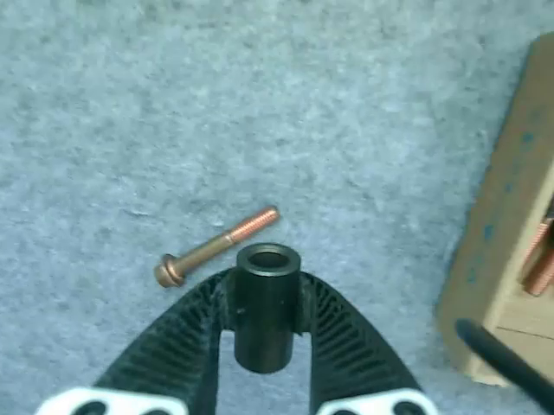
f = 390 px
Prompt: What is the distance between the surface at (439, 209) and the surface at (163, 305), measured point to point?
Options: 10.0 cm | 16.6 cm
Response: 16.6 cm

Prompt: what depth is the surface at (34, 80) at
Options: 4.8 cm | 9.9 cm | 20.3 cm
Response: 20.3 cm

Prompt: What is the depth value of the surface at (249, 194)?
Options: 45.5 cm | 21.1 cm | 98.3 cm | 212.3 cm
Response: 21.1 cm

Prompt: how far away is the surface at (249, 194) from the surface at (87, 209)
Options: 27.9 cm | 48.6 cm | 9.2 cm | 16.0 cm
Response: 9.2 cm

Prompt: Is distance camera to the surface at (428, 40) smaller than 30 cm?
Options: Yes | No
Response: Yes

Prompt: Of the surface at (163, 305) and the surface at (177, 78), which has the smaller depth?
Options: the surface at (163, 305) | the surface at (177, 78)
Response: the surface at (177, 78)

